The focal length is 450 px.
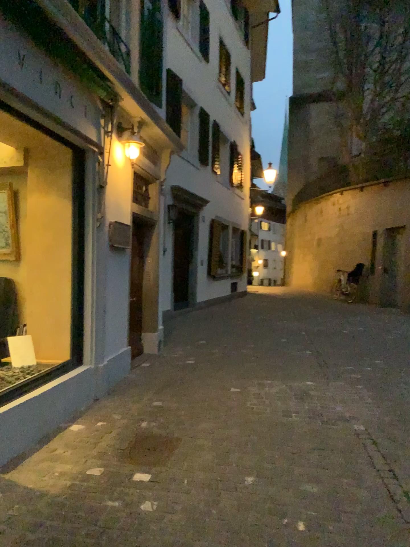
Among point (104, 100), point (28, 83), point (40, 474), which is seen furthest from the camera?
point (104, 100)

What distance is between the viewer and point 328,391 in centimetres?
485

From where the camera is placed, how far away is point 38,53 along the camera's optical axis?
3156 mm

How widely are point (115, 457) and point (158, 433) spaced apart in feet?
1.67

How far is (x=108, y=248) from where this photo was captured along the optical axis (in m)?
4.95

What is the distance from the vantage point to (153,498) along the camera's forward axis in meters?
2.61

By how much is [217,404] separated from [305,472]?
1.45 metres

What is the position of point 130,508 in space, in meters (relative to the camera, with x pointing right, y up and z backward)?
(-0.41, -1.32, -2.49)

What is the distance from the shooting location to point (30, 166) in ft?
14.3

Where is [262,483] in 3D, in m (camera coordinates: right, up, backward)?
(0.37, -1.35, -2.83)

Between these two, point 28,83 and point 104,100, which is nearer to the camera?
point 28,83

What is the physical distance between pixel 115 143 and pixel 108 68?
0.91m

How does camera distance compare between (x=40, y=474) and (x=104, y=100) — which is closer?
(x=40, y=474)

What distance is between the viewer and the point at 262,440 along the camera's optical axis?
11.5 ft

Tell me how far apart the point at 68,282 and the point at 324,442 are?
8.71ft

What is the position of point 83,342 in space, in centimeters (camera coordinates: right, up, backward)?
(-115, -71, -430)

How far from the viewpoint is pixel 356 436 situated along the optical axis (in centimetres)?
366

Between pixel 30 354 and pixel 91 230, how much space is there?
1341mm

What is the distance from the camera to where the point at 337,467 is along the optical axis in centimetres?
308

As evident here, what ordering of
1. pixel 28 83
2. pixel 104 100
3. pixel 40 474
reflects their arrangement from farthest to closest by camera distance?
pixel 104 100
pixel 28 83
pixel 40 474

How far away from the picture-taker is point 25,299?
15.4 feet

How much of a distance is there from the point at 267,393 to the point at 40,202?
9.78 ft
